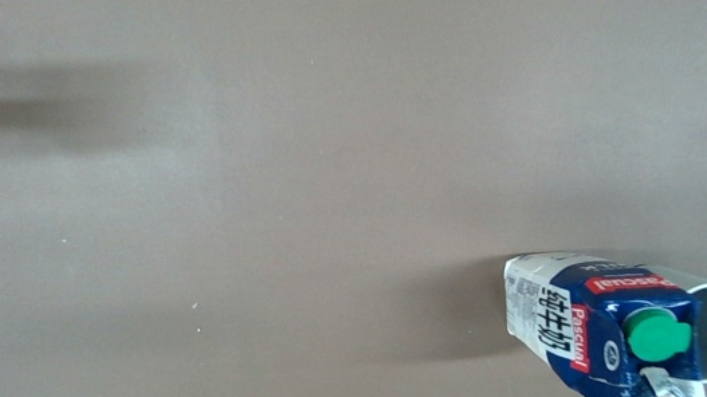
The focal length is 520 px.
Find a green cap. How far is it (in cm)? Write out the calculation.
Position in the image: (656, 335)
Opposite edges: (629, 345), (680, 322)
Size in the image = √((680 - 629)² + (345 - 322)²) = 56 px
Physical size ≈ 3.3 cm
Distance from the camera = focal length · physical size / size in the image = 520 · 3.3 / 56 = 30.6 cm
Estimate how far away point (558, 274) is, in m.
0.39
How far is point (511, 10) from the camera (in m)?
0.46
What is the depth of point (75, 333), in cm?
48.2
